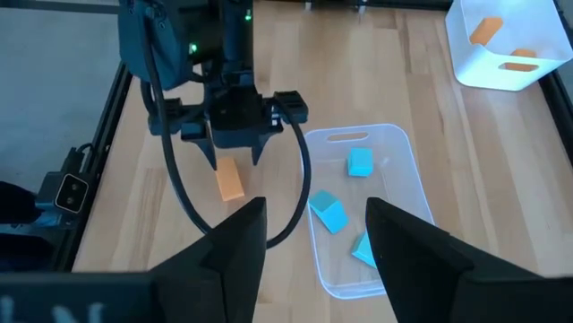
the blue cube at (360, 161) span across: 36 mm
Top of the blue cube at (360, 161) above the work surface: 30 mm
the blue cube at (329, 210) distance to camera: 384 mm
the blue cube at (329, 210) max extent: 59 mm
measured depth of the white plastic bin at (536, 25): 494 mm
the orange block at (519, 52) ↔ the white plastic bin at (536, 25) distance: 50 mm
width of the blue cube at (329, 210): 35 mm
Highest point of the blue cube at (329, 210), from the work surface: 29 mm
